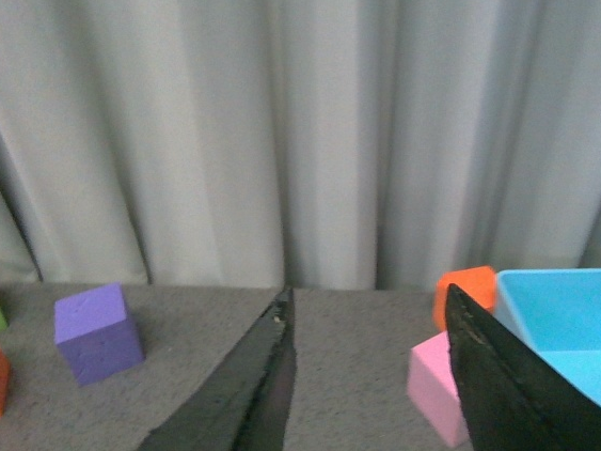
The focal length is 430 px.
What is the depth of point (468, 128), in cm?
41.9
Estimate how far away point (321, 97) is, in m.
0.411
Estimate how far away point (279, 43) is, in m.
0.425
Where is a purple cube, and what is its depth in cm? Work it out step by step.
Pixel: (97, 339)
Edge pixels: (81, 293), (109, 375)
Size in pixels = √((109 - 81)² + (375 - 293)²) = 87 px
True size ≈ 8.3 cm
Depth = focal length × true size / size in pixels = 430 × 8.3 / 87 = 41.0 cm
